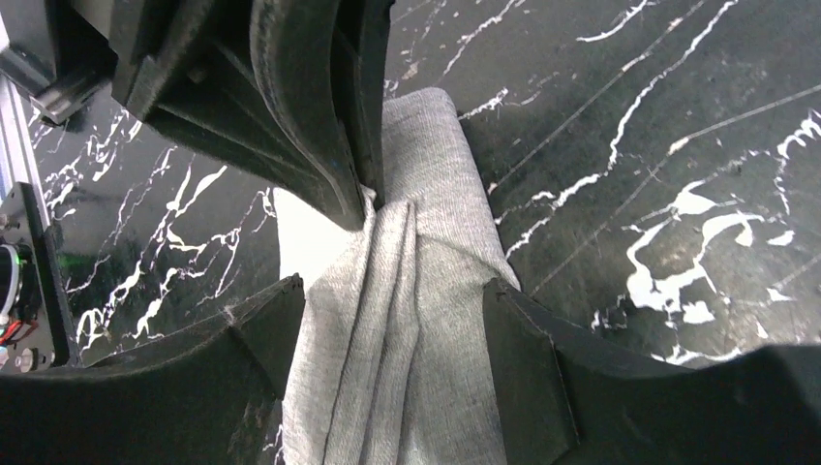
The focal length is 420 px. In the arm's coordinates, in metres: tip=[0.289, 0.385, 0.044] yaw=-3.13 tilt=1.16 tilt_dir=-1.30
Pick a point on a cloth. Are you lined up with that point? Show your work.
Cloth: at (388, 402)
Where the gripper would land if lowered straight down: (395, 287)
Offset right in the image ≈ -0.006 m
Offset up in the image ≈ -0.041 m
Image right, in the arm's axes = (cos(yaw), sin(yaw)) = (cos(-3.13), sin(-3.13)) = (-1.000, -0.012)
Image up, in the arm's axes = (-sin(yaw), cos(yaw)) = (0.012, -1.000)
Move = offset right × image right + offset up × image up = -0.006 × (-1.000, -0.012) + (-0.041) × (0.012, -1.000) = (0.006, 0.041) m
Target = tip + move = (0.289, 0.385) + (0.006, 0.041) = (0.295, 0.426) m
Distance to move = √(0.006² + 0.041²) = 0.041 m
Lined up (within 0.02 m)? 0.041 ≥ 0.02, so no
